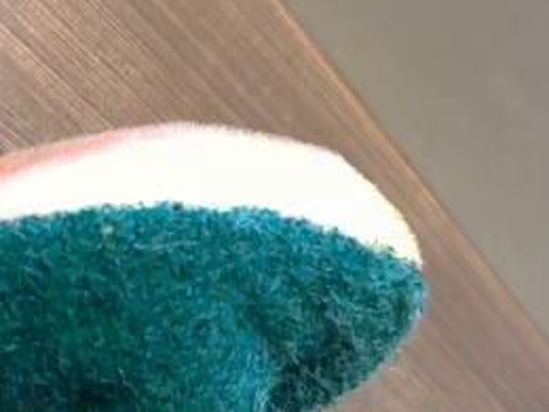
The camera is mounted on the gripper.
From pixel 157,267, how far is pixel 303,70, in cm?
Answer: Approx. 44.0 centimetres.
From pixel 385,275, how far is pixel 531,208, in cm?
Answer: Approx. 49.5 centimetres.
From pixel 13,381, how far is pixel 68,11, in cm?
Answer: Approx. 32.8 centimetres.
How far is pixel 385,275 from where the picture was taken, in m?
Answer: Approx. 0.072 metres.
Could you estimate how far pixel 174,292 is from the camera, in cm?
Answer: Approx. 6.5 centimetres.
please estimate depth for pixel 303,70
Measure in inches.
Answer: Approx. 19.3 inches.
